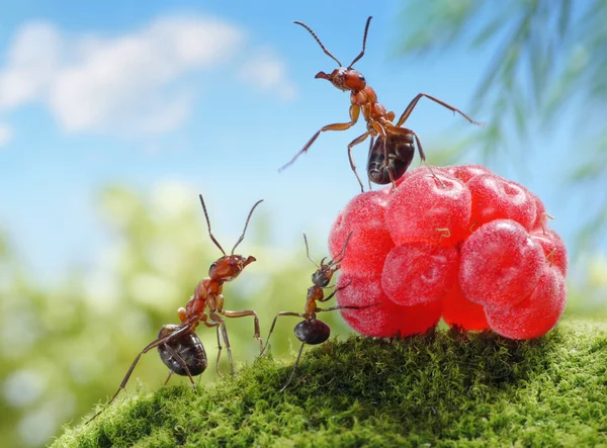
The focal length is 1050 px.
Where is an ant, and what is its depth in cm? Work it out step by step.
Position in the image: (195, 314)
Edge pixels: (90, 421), (262, 200)
Size in pixels = √((262 − 90)² + (421 − 200)²) = 280 px
Actual size ≈ 1.3 cm
Depth = focal length × actual size ÷ size in pixels = 1050 × 1.3 ÷ 280 = 4.9 cm
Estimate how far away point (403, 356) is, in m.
0.047
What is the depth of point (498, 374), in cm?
4.6
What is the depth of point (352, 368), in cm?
4.7
